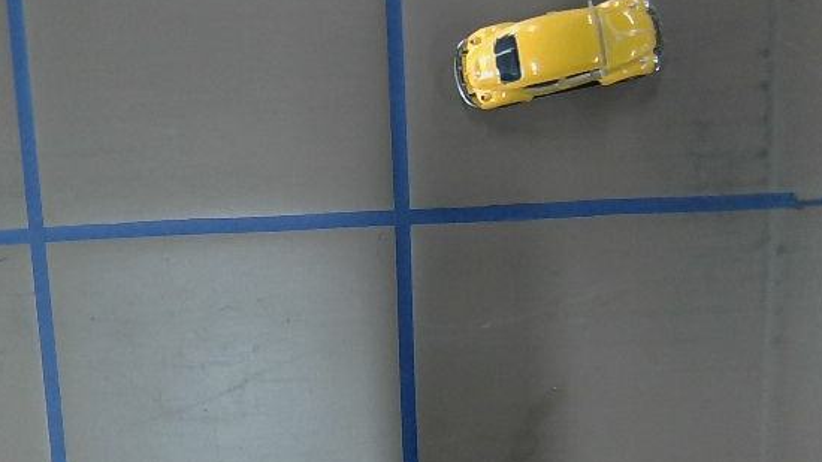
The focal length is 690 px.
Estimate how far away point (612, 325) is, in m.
0.458
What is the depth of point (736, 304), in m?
0.454
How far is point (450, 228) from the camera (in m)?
0.453
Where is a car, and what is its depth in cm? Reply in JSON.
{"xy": [607, 44], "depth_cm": 40.3}
